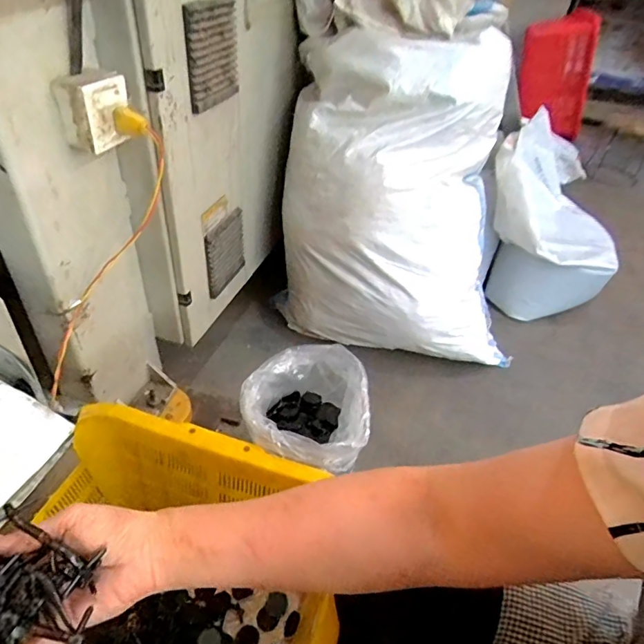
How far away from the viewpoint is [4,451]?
0.61 meters

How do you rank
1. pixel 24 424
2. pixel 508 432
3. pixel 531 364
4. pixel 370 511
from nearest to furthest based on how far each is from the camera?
1. pixel 370 511
2. pixel 24 424
3. pixel 508 432
4. pixel 531 364

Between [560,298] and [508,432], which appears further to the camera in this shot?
[560,298]

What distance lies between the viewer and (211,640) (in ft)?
2.19

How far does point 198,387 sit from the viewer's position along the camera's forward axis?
1026 mm

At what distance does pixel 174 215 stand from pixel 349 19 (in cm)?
52.6

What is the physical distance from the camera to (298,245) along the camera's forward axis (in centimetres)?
106.9

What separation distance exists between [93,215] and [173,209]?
0.12 meters

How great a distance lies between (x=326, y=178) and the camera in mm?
946

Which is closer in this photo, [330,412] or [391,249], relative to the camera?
[330,412]

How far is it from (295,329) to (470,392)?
1.487ft

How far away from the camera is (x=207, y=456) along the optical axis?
64.4 cm

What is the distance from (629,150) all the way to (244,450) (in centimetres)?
242.8

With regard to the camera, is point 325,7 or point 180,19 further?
point 325,7

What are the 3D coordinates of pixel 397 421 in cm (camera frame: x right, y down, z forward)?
(16.4, 21.6, 101.8)

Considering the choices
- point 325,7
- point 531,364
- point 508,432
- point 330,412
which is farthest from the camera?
point 531,364

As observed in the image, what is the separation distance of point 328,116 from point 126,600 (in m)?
0.87

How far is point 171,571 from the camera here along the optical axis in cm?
34.4

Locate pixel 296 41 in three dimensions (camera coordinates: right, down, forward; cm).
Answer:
(-5.5, -60.6, 101.7)

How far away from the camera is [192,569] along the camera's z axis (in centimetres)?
34.6

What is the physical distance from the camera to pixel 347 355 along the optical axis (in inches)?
28.06

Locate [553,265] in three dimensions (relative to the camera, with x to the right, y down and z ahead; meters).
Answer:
(0.610, -0.148, 1.237)

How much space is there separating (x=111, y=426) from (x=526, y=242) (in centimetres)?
105.1
